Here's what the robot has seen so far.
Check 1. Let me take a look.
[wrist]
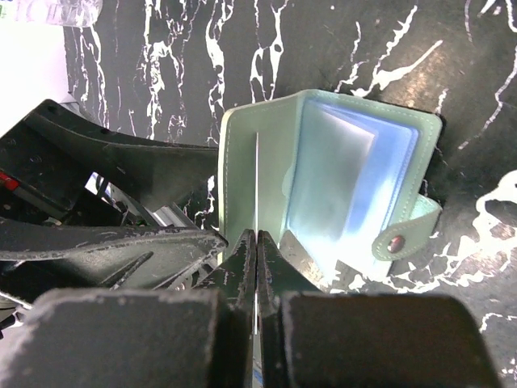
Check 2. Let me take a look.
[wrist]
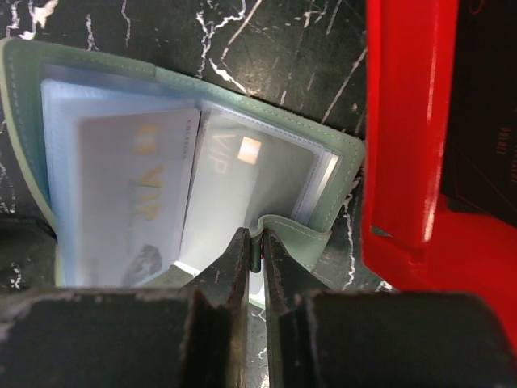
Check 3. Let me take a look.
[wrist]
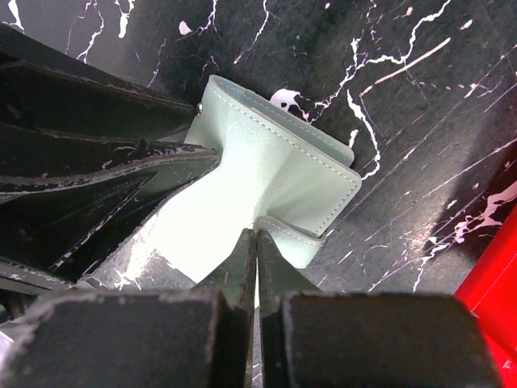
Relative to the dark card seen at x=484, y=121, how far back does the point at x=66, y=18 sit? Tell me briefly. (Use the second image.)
Depth difference is 6.3 cm.
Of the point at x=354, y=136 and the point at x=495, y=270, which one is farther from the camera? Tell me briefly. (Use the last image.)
The point at x=354, y=136, it's more distant.
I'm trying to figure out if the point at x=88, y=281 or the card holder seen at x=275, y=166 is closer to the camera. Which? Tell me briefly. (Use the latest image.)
The card holder seen at x=275, y=166 is in front.
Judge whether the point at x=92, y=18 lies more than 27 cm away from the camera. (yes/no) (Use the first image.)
Yes.
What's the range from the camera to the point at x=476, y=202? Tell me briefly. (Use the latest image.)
Looks like 13.5 cm.
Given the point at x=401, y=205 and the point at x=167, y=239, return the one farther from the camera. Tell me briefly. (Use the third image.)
Farther: the point at x=167, y=239
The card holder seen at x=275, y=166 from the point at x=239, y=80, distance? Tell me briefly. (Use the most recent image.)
It comes to 4.2 cm.
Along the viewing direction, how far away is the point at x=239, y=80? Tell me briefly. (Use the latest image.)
Its depth is about 14.4 cm.
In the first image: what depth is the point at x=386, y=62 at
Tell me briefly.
Its depth is about 16.3 cm.
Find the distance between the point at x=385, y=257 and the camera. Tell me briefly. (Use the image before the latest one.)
Depth: 10.5 cm.
